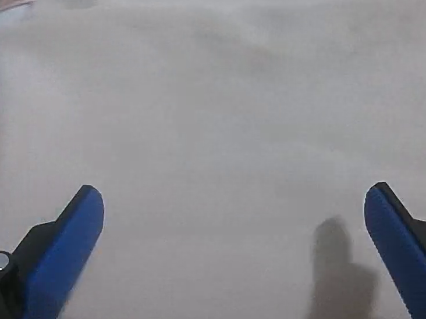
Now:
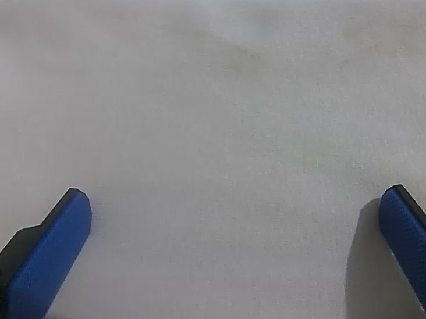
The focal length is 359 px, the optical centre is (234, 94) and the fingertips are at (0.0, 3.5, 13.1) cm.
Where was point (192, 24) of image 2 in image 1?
[217, 31]
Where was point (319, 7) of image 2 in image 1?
[325, 7]
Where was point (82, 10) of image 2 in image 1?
[116, 25]
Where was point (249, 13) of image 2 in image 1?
[264, 17]
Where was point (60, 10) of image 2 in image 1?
[96, 26]
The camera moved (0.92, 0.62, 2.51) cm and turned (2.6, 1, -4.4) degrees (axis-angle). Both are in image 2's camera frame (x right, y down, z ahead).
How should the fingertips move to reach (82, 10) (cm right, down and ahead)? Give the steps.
Match in image 1: (116, 25)
Lens distortion: too large to triangulate
Estimated depth ≈ 14.3 cm
Right of the camera ≈ -6.6 cm
Down from the camera ≈ -3.7 cm
From the fingertips = (right, down, depth) − fingertips = (-6.6, -3.7, 14.3) − (0.0, 3.5, 13.1) = (-6.6, -7.2, 1.2) cm
Would closing now pinch that exact spot? no
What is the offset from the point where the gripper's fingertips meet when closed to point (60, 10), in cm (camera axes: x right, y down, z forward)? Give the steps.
Match in image 1: (96, 26)
Lens distortion: too large to triangulate
Estimated depth ≈ 14.4 cm
Right of the camera ≈ -7.8 cm
Down from the camera ≈ -3.8 cm
From the fingertips = (right, down, depth) − fingertips = (-7.8, -3.8, 14.4) − (0.0, 3.5, 13.1) = (-7.8, -7.3, 1.3) cm
Would closing now pinch that exact spot? no
